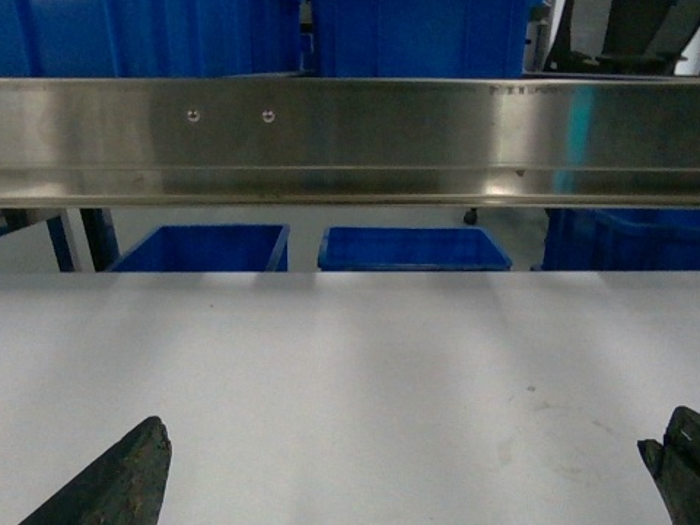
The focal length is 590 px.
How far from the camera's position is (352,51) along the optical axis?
0.94m

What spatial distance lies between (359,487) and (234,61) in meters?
0.59

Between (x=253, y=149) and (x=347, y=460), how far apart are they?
0.25 meters

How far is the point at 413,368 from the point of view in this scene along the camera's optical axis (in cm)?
43.5

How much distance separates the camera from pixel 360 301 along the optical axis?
525mm

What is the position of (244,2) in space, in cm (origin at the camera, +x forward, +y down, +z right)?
(80.5, -34.2, -13.9)

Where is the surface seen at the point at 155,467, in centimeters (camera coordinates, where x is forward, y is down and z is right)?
(9.3, 3.3, -3.1)

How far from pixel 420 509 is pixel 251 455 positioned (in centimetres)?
10.9

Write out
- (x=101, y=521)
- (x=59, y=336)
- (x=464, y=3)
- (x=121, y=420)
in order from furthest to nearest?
(x=464, y=3) → (x=59, y=336) → (x=121, y=420) → (x=101, y=521)

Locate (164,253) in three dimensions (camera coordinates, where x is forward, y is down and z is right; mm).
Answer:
(1498, -22, -465)

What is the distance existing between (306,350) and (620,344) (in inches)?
9.79

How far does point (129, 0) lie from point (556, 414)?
42.5cm

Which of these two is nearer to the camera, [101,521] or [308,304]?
[101,521]

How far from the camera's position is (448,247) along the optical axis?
152.7 centimetres

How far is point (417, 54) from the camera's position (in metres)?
0.94

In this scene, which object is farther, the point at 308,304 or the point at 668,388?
the point at 308,304

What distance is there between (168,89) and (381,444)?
296 millimetres

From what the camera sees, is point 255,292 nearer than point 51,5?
No

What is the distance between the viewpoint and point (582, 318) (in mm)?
494

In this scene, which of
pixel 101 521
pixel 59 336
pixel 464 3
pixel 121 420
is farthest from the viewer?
pixel 464 3

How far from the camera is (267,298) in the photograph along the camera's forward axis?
1.734 ft

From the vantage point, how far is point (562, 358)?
1.454ft

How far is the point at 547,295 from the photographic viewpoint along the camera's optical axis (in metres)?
0.53
